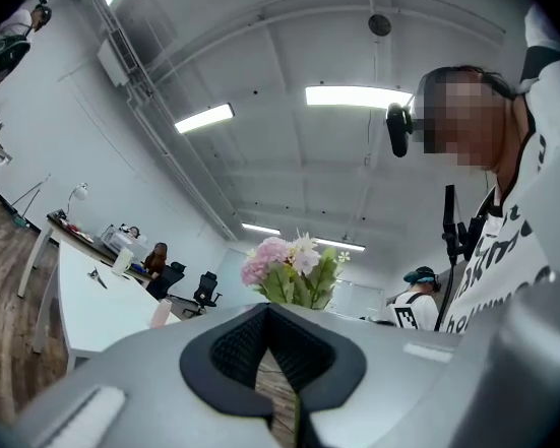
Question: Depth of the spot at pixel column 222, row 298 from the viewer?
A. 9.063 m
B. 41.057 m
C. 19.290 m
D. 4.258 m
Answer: D

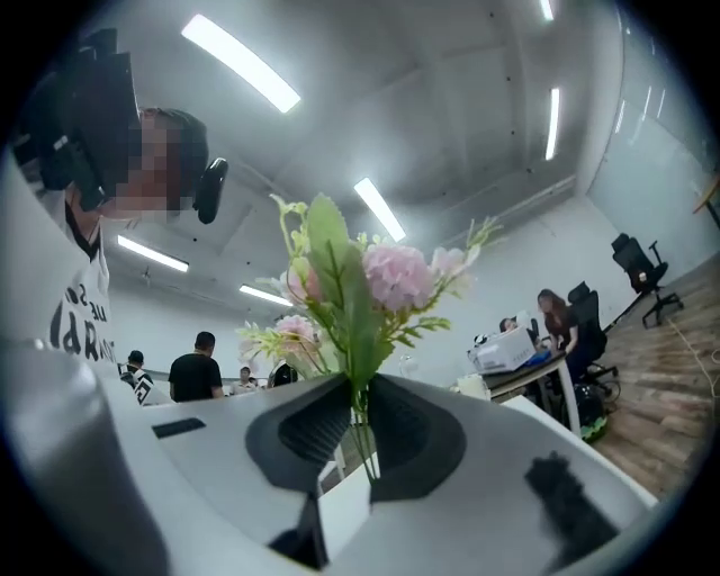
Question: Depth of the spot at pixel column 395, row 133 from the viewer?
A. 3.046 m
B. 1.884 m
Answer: B

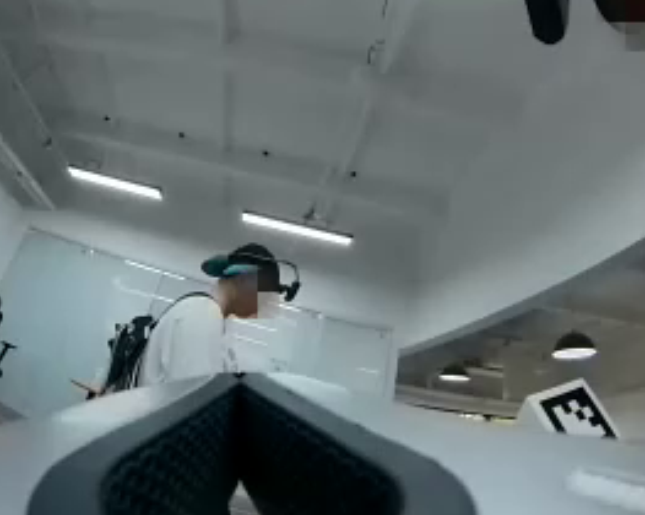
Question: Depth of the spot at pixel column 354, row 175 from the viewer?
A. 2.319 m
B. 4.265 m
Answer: B

